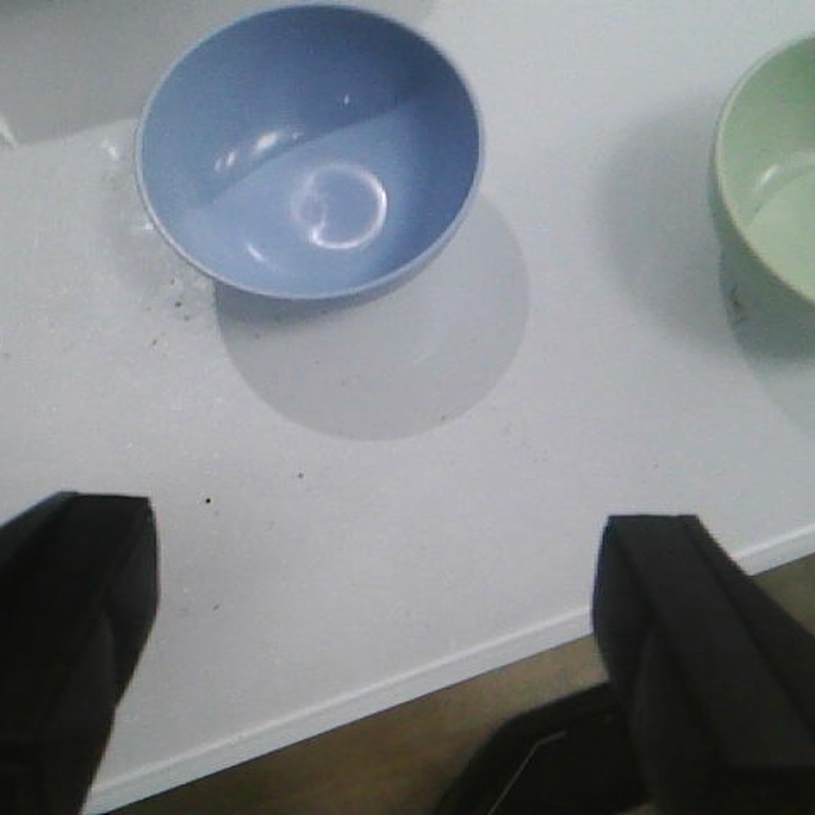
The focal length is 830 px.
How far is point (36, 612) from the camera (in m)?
0.09
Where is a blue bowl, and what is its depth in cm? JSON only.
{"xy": [309, 143], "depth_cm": 37.9}
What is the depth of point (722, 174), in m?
0.30
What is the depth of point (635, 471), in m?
0.33
